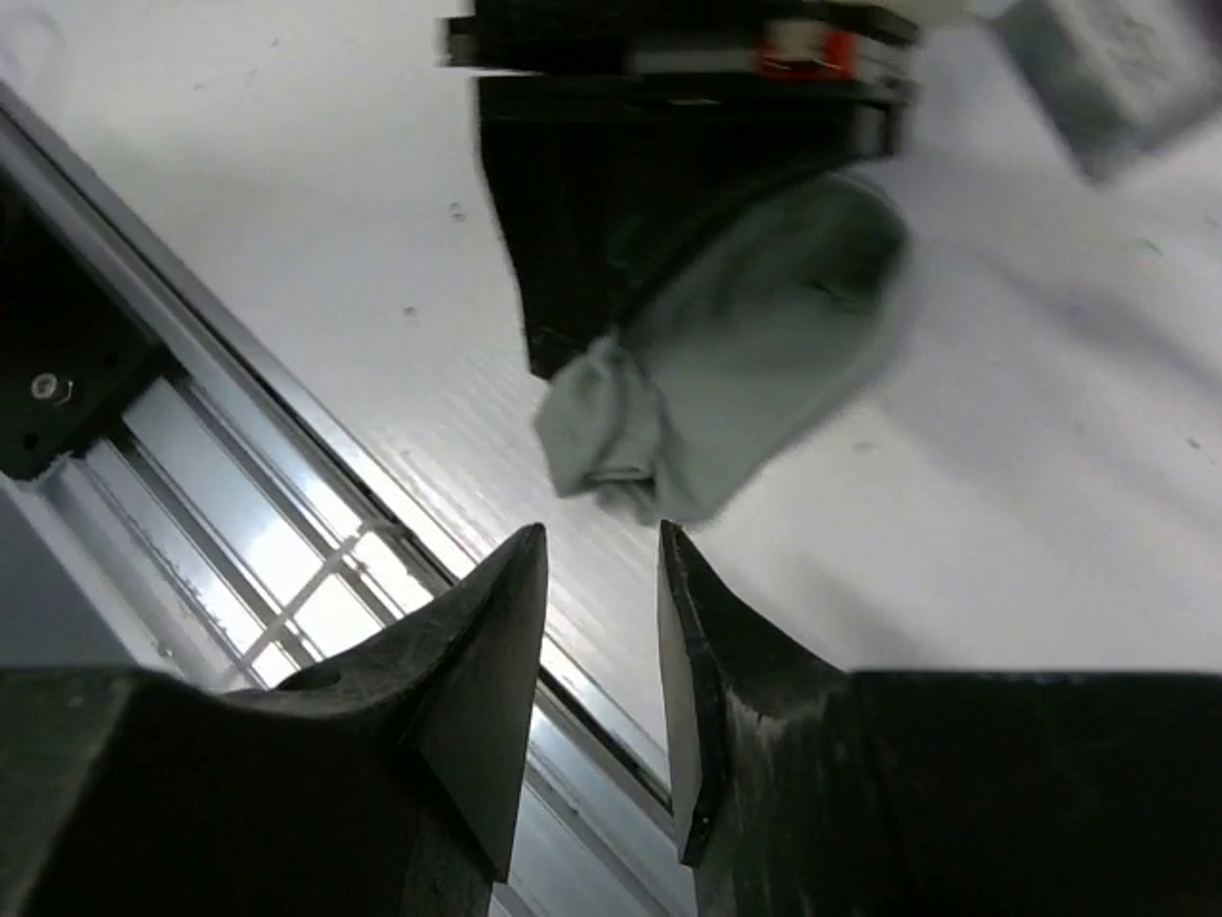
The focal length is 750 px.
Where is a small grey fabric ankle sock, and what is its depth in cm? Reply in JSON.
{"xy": [680, 402], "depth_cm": 24.3}
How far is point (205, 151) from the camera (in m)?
0.30
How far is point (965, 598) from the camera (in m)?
0.22
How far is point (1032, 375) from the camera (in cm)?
22.6
